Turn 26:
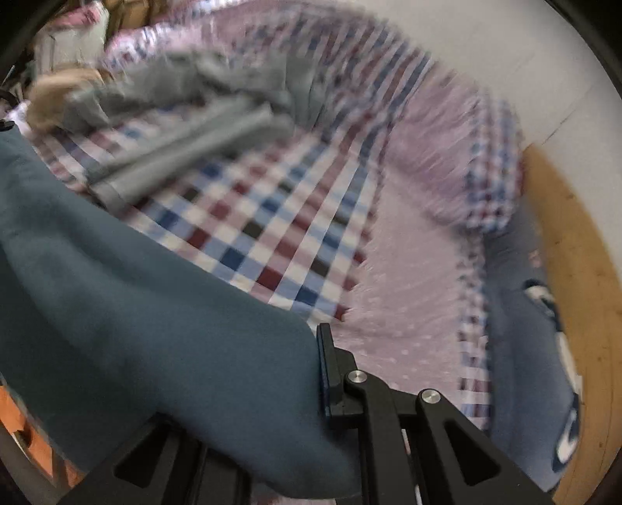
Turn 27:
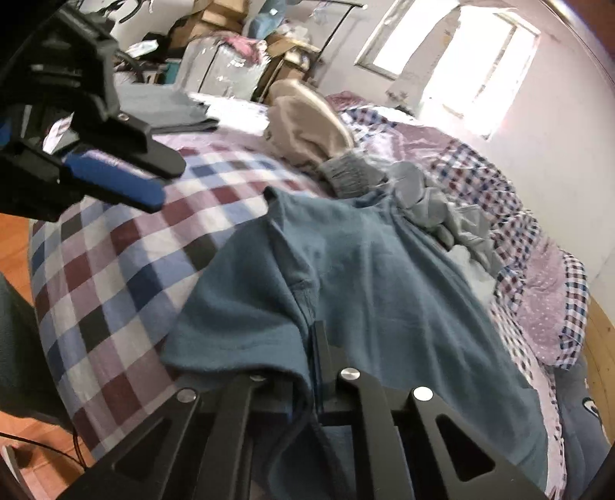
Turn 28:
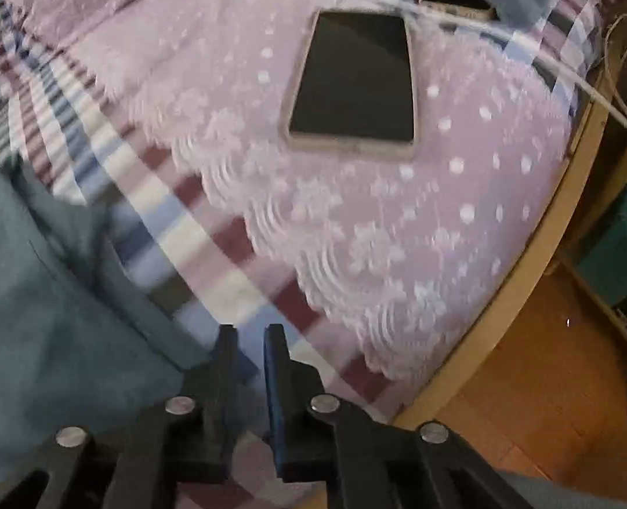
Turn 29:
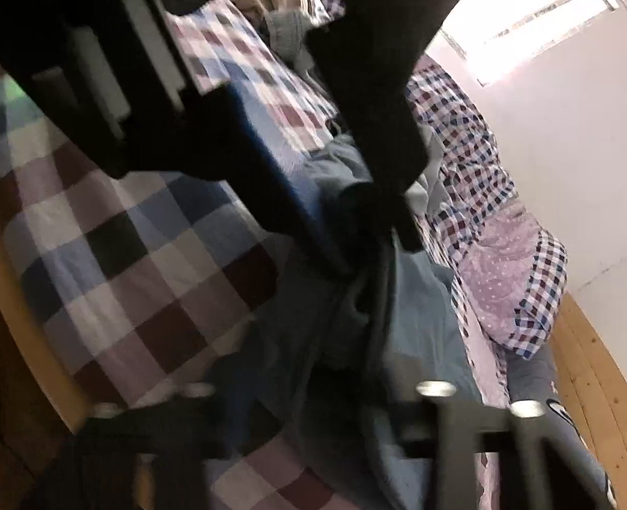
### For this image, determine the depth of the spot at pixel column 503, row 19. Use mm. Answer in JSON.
{"answer_mm": 1045}

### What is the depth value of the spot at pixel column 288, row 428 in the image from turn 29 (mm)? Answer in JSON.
{"answer_mm": 113}

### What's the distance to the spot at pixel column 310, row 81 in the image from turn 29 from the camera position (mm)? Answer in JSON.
{"answer_mm": 439}

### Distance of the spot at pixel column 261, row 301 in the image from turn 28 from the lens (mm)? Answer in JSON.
{"answer_mm": 169}

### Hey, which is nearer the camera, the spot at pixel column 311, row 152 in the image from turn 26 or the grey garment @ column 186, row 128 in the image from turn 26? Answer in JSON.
{"answer": "grey garment @ column 186, row 128 in the image from turn 26"}

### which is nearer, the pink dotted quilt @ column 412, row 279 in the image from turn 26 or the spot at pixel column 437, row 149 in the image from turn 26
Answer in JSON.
{"answer": "pink dotted quilt @ column 412, row 279 in the image from turn 26"}

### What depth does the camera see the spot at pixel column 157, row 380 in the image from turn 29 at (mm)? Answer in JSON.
{"answer_mm": 94}

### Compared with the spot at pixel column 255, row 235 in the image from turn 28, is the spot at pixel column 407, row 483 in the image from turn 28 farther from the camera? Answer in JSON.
{"answer": false}

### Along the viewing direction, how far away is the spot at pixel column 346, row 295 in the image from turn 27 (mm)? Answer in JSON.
{"answer_mm": 151}

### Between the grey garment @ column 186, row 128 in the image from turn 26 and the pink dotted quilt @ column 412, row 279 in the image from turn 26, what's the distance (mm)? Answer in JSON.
{"answer_mm": 448}

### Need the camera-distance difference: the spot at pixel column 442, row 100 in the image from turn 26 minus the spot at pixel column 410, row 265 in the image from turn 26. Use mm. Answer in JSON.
{"answer_mm": 91}

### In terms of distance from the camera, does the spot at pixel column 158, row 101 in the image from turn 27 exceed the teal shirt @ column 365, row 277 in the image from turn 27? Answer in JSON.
{"answer": true}

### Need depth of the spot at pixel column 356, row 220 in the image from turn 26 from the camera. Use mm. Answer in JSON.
{"answer_mm": 374}

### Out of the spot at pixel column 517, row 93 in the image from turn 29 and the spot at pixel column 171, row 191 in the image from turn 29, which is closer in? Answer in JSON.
{"answer": "spot at pixel column 171, row 191 in the image from turn 29"}

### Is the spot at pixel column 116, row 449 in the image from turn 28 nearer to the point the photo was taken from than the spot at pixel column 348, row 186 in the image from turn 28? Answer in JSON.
{"answer": true}

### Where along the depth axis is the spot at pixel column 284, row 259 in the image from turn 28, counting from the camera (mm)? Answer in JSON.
{"answer_mm": 176}

